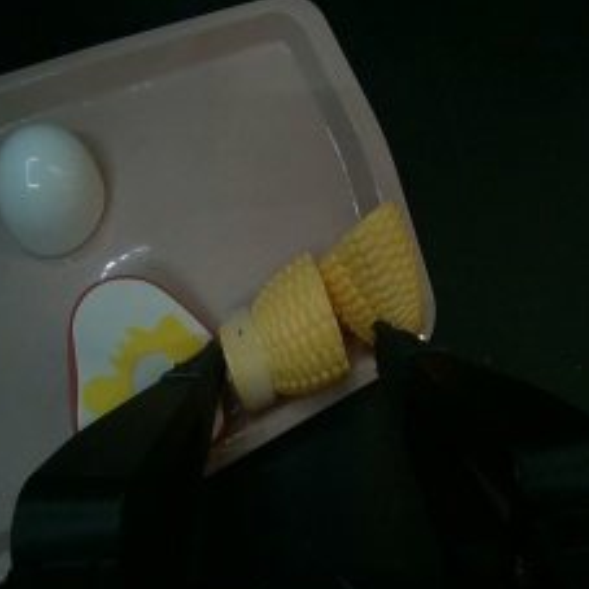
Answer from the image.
- Which is closer: the spot at pixel [364, 361], the pink tray at pixel [271, 71]?
- The spot at pixel [364, 361].
- Which one is more in the foreground, the spot at pixel [574, 556] or the spot at pixel [343, 546]?
- The spot at pixel [574, 556].
- what depth is the spot at pixel [175, 76] at
- 0.194 meters.
